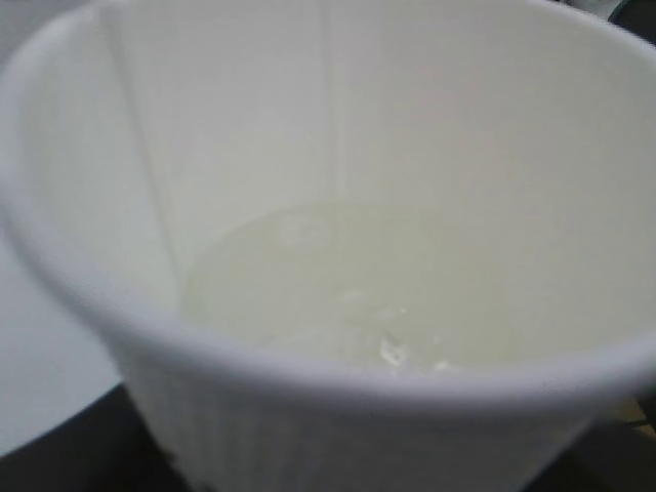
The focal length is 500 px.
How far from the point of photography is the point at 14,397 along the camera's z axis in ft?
0.86

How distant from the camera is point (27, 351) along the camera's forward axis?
0.29 metres

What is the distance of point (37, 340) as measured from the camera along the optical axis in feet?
0.96

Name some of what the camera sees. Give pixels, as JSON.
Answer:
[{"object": "pool", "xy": [338, 278]}, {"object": "cup", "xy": [338, 132]}]

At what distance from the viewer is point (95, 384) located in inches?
10.71

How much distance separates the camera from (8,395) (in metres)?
0.27

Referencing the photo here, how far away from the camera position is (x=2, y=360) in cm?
28.2

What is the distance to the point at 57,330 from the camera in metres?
0.30

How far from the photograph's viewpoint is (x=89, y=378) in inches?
10.82
